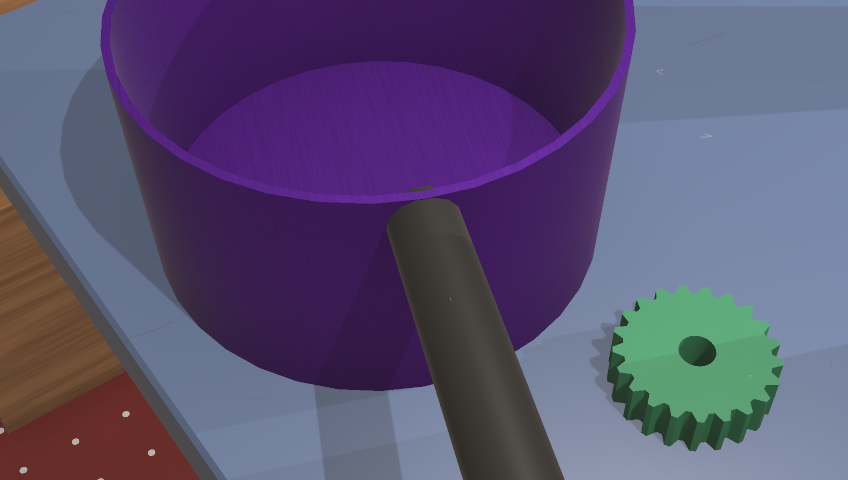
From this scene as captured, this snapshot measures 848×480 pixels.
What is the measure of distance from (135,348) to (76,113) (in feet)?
0.41

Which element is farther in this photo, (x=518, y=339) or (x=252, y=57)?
(x=252, y=57)

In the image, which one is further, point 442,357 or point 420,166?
point 420,166

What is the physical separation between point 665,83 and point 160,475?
79.8 cm

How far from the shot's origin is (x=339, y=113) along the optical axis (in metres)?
0.51

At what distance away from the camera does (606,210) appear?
0.48 m

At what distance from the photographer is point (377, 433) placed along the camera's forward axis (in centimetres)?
41.4

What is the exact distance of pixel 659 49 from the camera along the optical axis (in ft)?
1.77

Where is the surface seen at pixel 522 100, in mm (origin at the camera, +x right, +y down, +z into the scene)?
(40, -56, 512)

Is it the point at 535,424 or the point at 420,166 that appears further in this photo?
the point at 420,166

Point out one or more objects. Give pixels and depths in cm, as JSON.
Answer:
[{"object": "gear", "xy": [694, 367], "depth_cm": 41.0}]

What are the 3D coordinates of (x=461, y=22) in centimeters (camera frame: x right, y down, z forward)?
(1.5, -8.6, 50.5)

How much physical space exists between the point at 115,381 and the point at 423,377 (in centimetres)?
89.2

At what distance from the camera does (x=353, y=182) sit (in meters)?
0.48

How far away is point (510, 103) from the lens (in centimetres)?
51.1

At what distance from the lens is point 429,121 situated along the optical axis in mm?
504

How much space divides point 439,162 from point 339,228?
13.5 centimetres

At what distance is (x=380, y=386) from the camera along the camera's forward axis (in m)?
0.42
